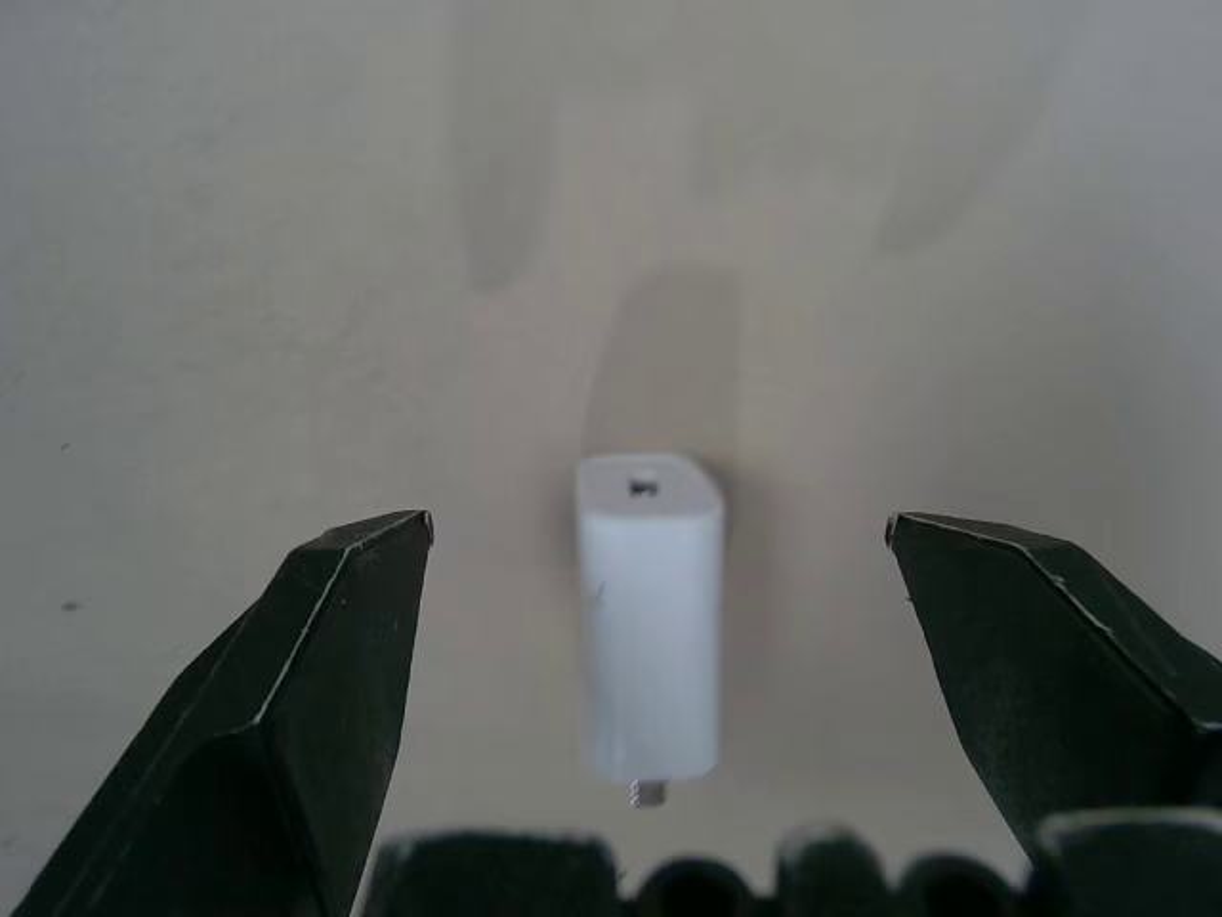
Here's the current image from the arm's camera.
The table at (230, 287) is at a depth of 14.1 cm.
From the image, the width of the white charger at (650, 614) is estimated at 2.5 cm.
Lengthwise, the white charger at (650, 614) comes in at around 6.3 cm.
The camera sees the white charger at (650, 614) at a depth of 13.2 cm.
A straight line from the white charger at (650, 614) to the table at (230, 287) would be 9.9 cm long.
